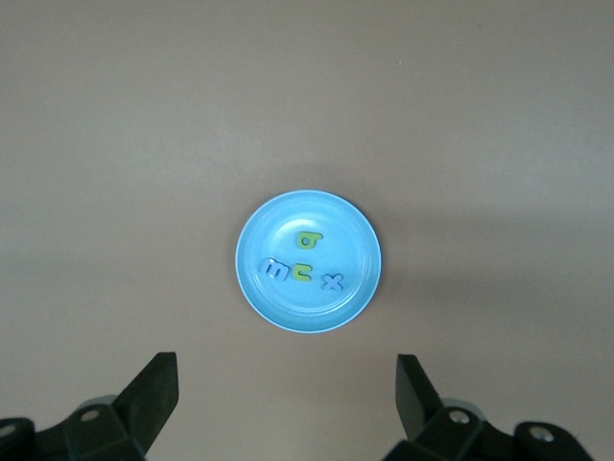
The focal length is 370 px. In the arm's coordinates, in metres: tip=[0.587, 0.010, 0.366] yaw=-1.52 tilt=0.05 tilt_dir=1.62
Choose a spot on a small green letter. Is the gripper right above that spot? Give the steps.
Small green letter: pixel (308, 239)
Going straight down, the gripper lands at: (316, 255)
Offset right in the image ≈ -0.011 m
Offset up in the image ≈ 0.023 m
Image right, in the arm's axes = (cos(yaw), sin(yaw)) = (cos(-1.52), sin(-1.52)) = (0.051, -0.999)
Image up, in the arm's axes = (-sin(yaw), cos(yaw)) = (0.999, 0.051)
Move = offset right * image right + offset up * image up = -0.011 * (0.051, -0.999) + 0.023 * (0.999, 0.051) = (0.022, 0.012) m
Target = tip + move = (0.587, 0.010) + (0.022, 0.012) = (0.609, 0.022) m
Length of the move = sqrt(0.022^2 + 0.012^2) = 0.025 m
Lined up (within 0.02 m)? 0.025 >= 0.02, so no
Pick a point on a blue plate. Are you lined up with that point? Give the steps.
Blue plate: pixel (308, 259)
Going straight down, the gripper lands at: (316, 255)
Offset right in the image ≈ -0.011 m
Offset up in the image ≈ -0.006 m
Image right, in the arm's axes = (cos(yaw), sin(yaw)) = (cos(-1.52), sin(-1.52)) = (0.051, -0.999)
Image up, in the arm's axes = (-sin(yaw), cos(yaw)) = (0.999, 0.051)
Move = offset right * image right + offset up * image up = -0.011 * (0.051, -0.999) + (-0.006) * (0.999, 0.051) = (-0.007, 0.011) m
Target = tip + move = (0.587, 0.010) + (-0.007, 0.011) = (0.580, 0.021) m
Length of the move = sqrt((-0.007)^2 + 0.011^2) = 0.013 m
Lined up (within 0.02 m)? 0.013 < 0.02, so yes
